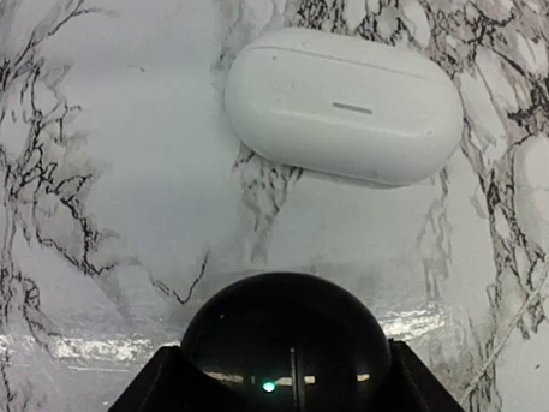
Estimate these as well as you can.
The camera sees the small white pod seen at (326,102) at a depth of 10 cm.
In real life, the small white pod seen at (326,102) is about 6 cm long.
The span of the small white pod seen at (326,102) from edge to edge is 4 cm.
